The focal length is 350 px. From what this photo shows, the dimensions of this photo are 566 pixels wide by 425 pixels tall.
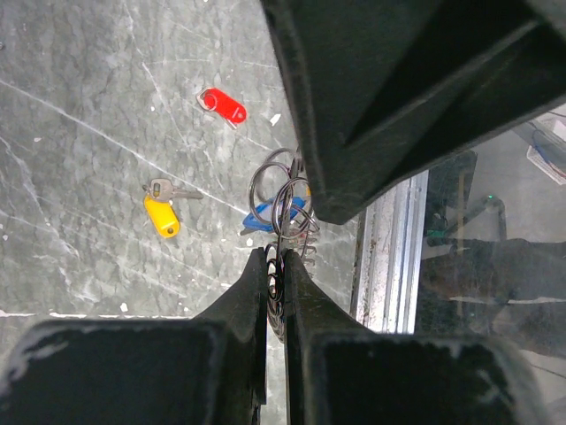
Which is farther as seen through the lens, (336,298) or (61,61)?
(336,298)

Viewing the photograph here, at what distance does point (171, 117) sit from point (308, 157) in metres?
0.307

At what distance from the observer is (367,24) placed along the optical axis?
6.5cm

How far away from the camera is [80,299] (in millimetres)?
330

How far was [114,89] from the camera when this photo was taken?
34.2 cm

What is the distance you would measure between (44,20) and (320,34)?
0.377 meters

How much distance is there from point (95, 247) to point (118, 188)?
61mm

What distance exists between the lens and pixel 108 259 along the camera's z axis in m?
0.339

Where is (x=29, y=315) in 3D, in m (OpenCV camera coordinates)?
(-0.233, 0.093, 0.316)

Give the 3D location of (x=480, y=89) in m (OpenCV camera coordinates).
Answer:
(0.048, -0.030, 0.082)

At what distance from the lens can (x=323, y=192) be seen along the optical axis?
102 millimetres

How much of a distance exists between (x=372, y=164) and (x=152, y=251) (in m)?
0.304

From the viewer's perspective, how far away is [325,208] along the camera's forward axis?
0.109 metres

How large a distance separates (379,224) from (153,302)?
0.282 m

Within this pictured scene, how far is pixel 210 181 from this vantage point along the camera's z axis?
372 millimetres

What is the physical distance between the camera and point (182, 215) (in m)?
0.362

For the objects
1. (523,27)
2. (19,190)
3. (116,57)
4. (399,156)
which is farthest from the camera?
(116,57)

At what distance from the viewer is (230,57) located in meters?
0.381

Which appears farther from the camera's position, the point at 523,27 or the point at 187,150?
the point at 187,150

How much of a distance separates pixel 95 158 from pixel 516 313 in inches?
24.11

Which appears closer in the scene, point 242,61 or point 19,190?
point 19,190

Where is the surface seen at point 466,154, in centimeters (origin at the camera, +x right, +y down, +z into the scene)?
(27.0, -8.8, 50.4)

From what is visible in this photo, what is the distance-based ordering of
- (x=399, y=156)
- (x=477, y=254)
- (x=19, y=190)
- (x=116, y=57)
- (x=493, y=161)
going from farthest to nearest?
(x=493, y=161) > (x=477, y=254) > (x=116, y=57) > (x=19, y=190) > (x=399, y=156)
